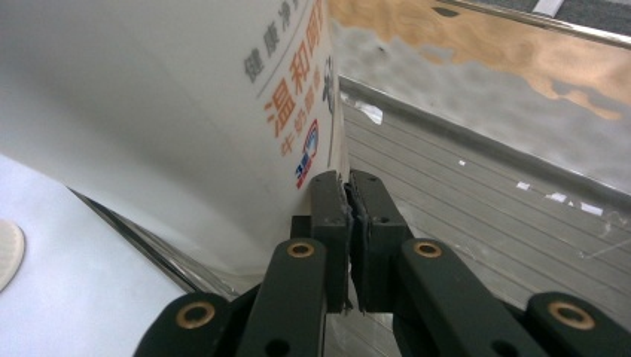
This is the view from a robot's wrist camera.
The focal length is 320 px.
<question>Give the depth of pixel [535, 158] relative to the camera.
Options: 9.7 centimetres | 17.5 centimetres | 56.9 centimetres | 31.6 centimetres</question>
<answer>17.5 centimetres</answer>
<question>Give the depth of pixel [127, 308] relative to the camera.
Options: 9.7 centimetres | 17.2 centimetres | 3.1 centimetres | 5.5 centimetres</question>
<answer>17.2 centimetres</answer>
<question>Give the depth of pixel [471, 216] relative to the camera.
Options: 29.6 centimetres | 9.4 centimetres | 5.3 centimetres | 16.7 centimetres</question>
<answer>16.7 centimetres</answer>
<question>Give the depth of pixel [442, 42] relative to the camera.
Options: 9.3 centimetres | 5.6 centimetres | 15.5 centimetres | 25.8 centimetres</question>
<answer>15.5 centimetres</answer>
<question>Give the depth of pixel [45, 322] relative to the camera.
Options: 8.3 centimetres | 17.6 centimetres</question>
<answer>17.6 centimetres</answer>
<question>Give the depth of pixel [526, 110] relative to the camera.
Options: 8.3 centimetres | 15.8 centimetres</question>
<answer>15.8 centimetres</answer>
